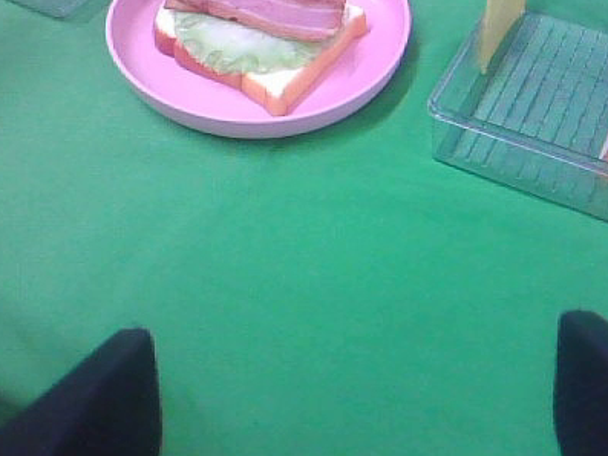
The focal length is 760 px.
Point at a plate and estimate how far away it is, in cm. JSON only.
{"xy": [201, 103], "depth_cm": 49.7}
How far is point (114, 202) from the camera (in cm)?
44.8
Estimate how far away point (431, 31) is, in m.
0.556
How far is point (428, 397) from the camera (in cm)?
37.1
